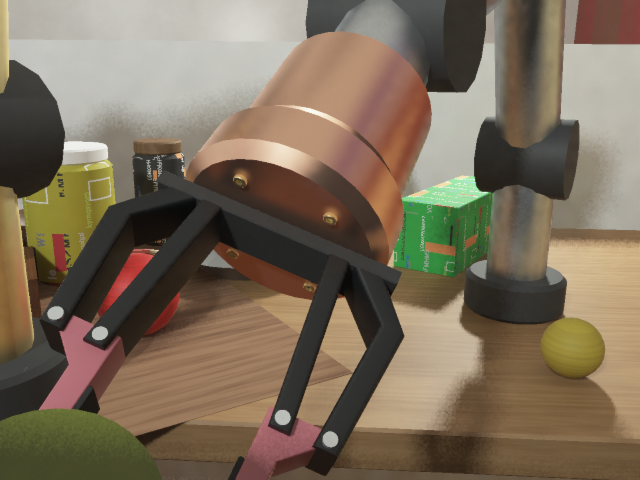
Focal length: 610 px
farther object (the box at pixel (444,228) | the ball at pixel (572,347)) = The box.
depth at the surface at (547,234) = 21.0 inches.
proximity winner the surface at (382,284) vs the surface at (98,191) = The surface at (382,284).
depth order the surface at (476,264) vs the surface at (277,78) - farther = The surface at (476,264).
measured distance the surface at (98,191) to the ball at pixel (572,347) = 17.7 inches.
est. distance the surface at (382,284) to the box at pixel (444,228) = 17.7 inches.
